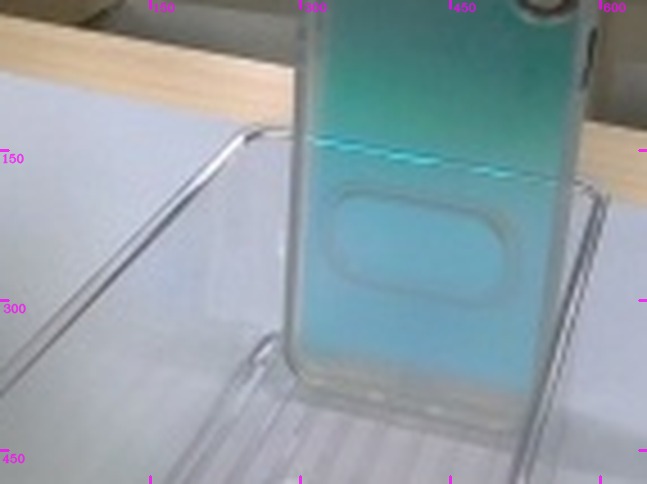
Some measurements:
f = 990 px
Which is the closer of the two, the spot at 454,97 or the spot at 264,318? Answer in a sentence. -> The spot at 454,97 is the nearer one.
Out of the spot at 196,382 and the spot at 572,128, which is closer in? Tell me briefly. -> The spot at 572,128, I think.
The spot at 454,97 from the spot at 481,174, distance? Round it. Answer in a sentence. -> That's roughly 0.02 metres.
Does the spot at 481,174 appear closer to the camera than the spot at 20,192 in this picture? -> Yes
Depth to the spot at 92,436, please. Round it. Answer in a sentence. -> The camera is 0.28 metres from the spot at 92,436.
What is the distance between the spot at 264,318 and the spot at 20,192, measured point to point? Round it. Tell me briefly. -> Roughly 0.13 metres in a straight line.
